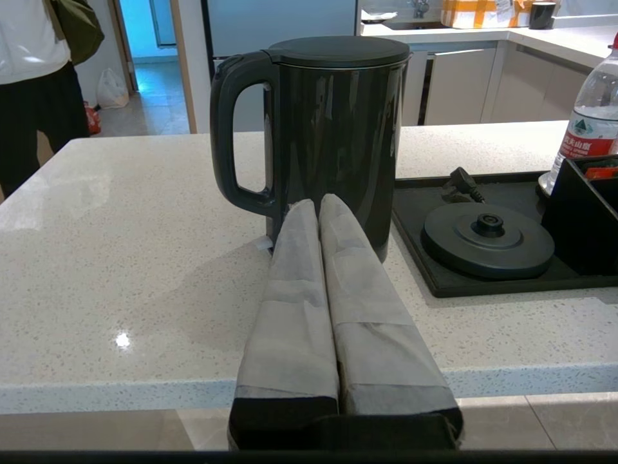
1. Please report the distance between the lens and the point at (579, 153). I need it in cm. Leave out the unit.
56.9
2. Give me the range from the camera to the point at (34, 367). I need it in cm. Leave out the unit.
36.7
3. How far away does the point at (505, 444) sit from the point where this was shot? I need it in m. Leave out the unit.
1.202
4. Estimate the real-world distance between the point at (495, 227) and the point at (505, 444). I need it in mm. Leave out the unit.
983
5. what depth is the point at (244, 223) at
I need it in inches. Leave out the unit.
22.2
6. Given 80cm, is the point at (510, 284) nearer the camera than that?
yes
